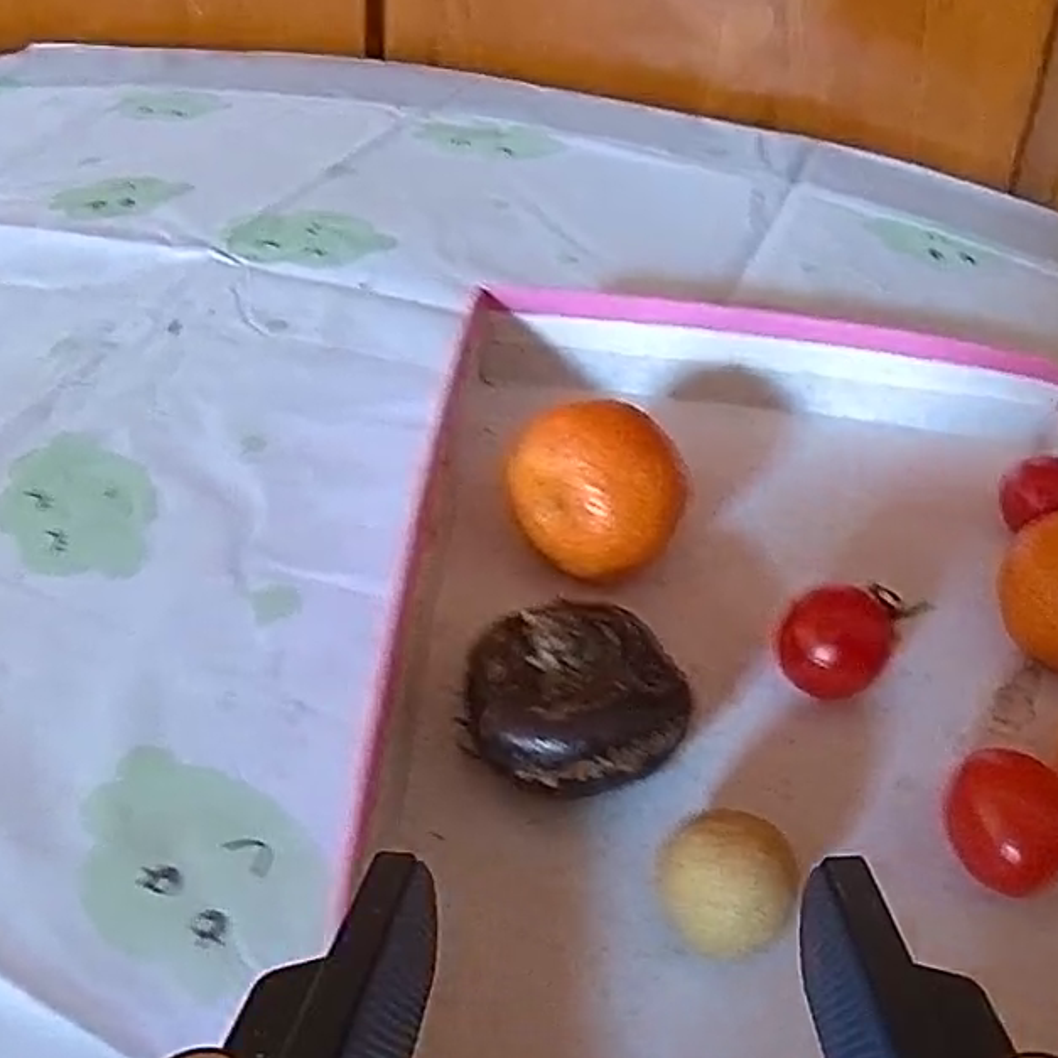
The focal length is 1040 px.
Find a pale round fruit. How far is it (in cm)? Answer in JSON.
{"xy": [728, 873], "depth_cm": 17.3}
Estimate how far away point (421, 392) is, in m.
0.299
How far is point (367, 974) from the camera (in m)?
0.092
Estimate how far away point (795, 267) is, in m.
0.379
